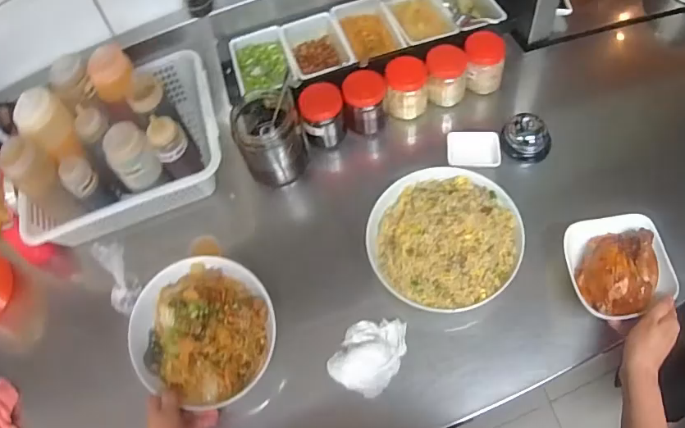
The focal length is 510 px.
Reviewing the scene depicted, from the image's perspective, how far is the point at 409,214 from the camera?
65.4 centimetres

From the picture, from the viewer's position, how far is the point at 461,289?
0.603m

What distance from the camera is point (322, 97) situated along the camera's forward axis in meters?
0.736

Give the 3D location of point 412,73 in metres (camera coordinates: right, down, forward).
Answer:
(0.105, -0.213, 0.743)

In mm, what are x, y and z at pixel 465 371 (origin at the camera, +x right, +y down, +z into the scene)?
(154, 203, 611)

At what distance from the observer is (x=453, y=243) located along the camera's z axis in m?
0.612

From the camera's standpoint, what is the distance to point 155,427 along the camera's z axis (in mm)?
520

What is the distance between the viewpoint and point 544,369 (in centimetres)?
60.7

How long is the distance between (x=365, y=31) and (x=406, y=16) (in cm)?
7.8

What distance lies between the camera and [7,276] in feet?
2.482

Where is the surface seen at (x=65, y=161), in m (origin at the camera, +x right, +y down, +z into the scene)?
(-0.404, -0.070, 0.651)

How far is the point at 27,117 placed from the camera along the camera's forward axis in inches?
23.86

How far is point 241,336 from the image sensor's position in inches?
24.12
